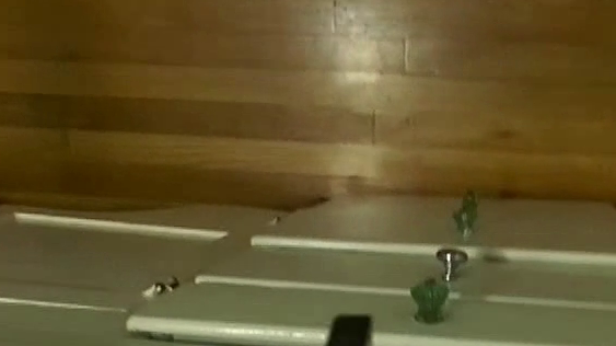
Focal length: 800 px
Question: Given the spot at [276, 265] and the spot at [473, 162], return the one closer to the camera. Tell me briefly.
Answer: That would be the spot at [276, 265].

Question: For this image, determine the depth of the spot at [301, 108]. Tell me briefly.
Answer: Its depth is about 1.38 metres.

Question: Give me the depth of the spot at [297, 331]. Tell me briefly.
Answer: Depth: 0.61 metres.

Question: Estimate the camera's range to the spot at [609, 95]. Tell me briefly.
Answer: 1.26 metres, roughly.

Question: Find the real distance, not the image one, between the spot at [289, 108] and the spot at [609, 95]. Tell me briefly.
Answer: That's roughly 0.53 metres.

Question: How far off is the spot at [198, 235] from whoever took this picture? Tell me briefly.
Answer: Estimated at 1.06 metres.

